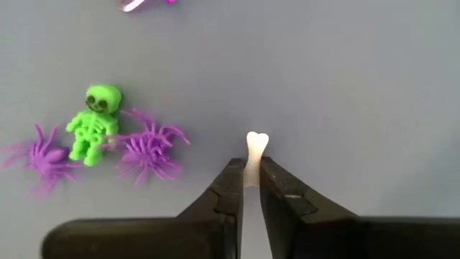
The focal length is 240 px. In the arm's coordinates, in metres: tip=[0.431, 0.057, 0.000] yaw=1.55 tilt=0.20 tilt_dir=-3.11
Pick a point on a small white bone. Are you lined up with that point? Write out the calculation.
Small white bone: pixel (256, 139)
Where the gripper would land: (253, 169)
Gap right in the picture ≈ 0.001 m
Gap up in the picture ≈ 0.014 m
Picture right, in the arm's axes = (cos(yaw), sin(yaw)) = (cos(1.55), sin(1.55)) = (0.021, 1.000)
Picture up, in the arm's axes = (-sin(yaw), cos(yaw)) = (-1.000, 0.021)
Move = gap right * picture right + gap up * picture up = 0.001 * (0.021, 1.000) + 0.014 * (-1.000, 0.021) = (-0.014, 0.001) m
Goal = tip + move = (0.431, 0.057) + (-0.014, 0.001) = (0.417, 0.058) m
Distance to move = sqrt((-0.014)^2 + 0.001^2) = 0.014 m
Lined up (within 0.02 m)? 0.014 < 0.02, so yes
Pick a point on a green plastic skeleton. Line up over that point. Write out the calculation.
Green plastic skeleton: pixel (93, 125)
Where the gripper would land: (253, 169)
Gap right in the picture ≈ -0.065 m
Gap up in the picture ≈ 0.022 m
Picture right, in the arm's axes = (cos(yaw), sin(yaw)) = (cos(1.55), sin(1.55)) = (0.021, 1.000)
Picture up, in the arm's axes = (-sin(yaw), cos(yaw)) = (-1.000, 0.021)
Move = gap right * picture right + gap up * picture up = -0.065 * (0.021, 1.000) + 0.022 * (-1.000, 0.021) = (-0.023, -0.065) m
Goal = tip + move = (0.431, 0.057) + (-0.023, -0.065) = (0.408, -0.008) m
Distance to move = sqrt((-0.023)^2 + (-0.065)^2) = 0.069 m
Lined up before moving (within 0.02 m)? 0.069 >= 0.02, so no
